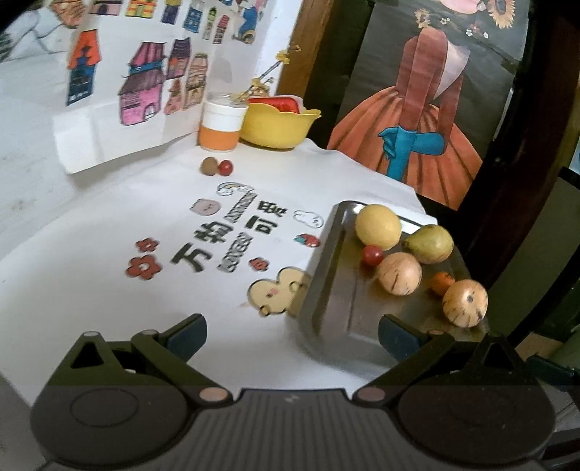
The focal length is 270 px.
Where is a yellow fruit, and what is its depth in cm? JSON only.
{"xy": [377, 226], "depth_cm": 30.0}
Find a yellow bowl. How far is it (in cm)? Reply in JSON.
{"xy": [266, 126], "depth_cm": 50.0}
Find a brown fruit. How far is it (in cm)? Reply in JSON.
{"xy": [466, 296], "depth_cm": 22.5}
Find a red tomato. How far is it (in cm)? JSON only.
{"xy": [226, 167], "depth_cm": 38.3}
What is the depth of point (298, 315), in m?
0.197
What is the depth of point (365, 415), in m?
0.050
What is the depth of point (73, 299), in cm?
15.1
